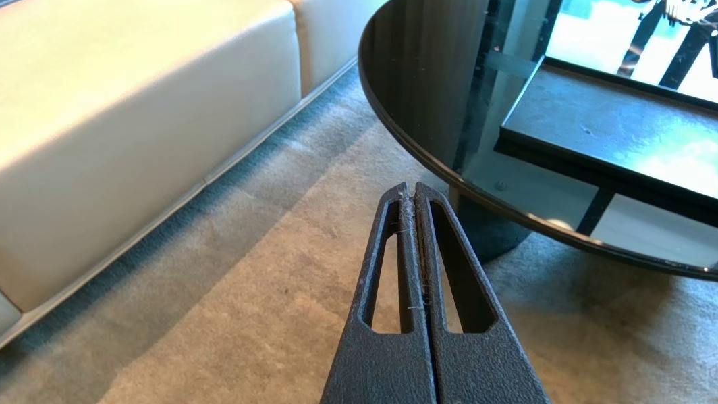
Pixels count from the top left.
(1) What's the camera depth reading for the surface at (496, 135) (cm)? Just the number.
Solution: 62.0
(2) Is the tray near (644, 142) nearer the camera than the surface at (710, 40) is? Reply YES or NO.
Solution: YES
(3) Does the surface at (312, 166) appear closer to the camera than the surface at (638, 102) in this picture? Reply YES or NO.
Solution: NO
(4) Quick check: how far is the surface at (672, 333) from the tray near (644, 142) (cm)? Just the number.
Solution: 51.1
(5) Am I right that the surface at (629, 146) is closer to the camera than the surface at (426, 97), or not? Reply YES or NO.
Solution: YES
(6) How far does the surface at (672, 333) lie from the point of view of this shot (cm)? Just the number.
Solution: 87.1
